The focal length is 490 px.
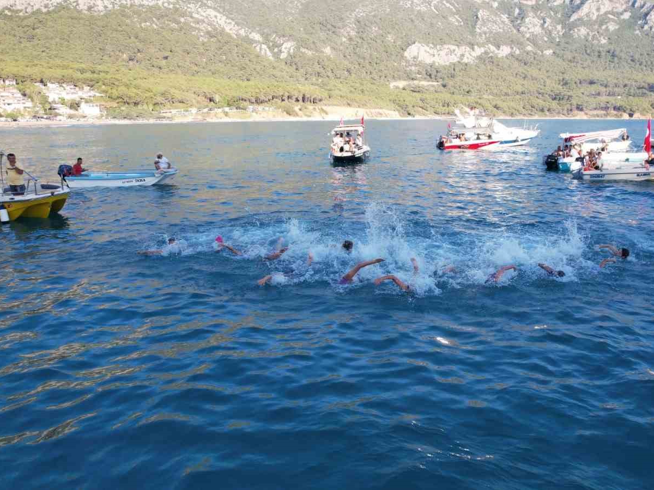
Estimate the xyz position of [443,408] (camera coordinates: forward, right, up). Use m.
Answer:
(8.21, 1.97, -2.75)

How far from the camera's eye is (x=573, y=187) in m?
32.0

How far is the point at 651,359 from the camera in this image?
9654 mm

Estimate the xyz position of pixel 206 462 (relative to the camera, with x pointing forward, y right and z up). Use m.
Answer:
(7.13, -1.71, -3.10)

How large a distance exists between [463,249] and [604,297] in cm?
528

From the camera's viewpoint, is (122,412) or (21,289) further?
(21,289)

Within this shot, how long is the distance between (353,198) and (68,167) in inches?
738

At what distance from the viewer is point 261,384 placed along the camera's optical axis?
9.19 meters

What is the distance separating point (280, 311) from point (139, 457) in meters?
5.55

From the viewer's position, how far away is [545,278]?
1398 cm

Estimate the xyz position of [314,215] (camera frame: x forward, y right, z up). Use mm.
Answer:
(23822, -565, 1432)

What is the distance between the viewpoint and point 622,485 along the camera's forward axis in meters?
6.34

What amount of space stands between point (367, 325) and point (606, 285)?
7309 millimetres

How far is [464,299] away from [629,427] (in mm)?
5508

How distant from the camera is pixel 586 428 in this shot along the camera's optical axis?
24.6ft

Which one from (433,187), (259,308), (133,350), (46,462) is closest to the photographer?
(46,462)

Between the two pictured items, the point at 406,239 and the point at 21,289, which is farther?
the point at 406,239

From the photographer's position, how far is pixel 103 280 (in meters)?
14.9

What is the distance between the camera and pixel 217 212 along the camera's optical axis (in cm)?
2479

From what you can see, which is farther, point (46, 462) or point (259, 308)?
point (259, 308)

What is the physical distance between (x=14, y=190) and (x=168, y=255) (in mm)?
10698

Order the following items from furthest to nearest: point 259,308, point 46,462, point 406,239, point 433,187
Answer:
point 433,187, point 406,239, point 259,308, point 46,462

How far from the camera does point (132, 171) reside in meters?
35.0
